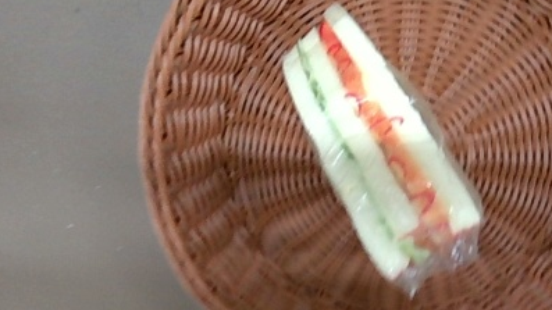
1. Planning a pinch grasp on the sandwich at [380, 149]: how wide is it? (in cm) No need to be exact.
Approximately 5 centimeters
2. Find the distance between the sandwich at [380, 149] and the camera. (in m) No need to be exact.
Approximately 0.24 meters
